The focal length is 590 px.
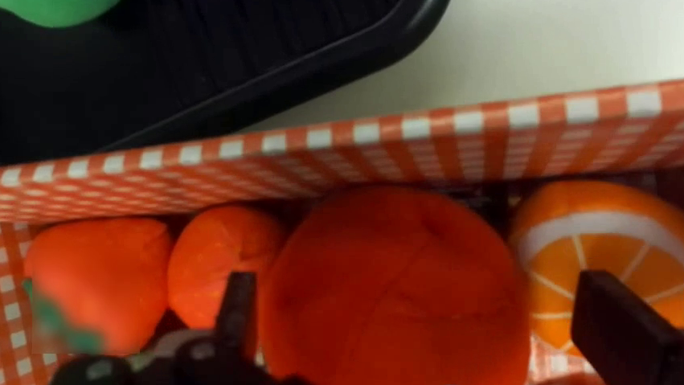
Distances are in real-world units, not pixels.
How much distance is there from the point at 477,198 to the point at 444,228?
0.050m

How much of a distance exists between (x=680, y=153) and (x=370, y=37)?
90 mm

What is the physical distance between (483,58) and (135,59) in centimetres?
14.1

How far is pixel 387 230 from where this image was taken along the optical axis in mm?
164

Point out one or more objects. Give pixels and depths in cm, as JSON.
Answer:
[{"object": "orange-slice toy", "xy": [619, 246], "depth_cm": 17.0}, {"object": "black tray", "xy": [169, 76], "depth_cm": 24.3}, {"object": "strawberry toy", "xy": [104, 270], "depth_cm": 19.9}, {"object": "big orange plush toy", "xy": [403, 310], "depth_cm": 15.6}, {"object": "box", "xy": [345, 141], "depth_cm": 11.9}, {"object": "small orange toy", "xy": [218, 261], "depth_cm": 18.7}]

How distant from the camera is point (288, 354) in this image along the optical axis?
0.160m

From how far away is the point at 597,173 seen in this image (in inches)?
7.67

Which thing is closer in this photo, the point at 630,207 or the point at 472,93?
the point at 630,207

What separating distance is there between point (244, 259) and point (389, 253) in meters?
0.052

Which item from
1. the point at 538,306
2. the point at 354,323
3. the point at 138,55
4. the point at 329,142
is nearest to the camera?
the point at 329,142

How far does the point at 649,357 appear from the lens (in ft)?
0.423

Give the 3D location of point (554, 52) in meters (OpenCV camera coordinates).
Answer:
(0.072, -0.048, 0.209)

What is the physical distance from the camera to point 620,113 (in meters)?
0.108

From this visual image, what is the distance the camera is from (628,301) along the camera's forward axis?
0.461 feet

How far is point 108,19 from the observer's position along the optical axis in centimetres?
24.6

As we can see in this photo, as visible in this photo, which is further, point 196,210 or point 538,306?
point 196,210

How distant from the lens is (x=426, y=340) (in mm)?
154

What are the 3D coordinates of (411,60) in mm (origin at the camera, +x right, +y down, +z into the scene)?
(25, -48, 220)
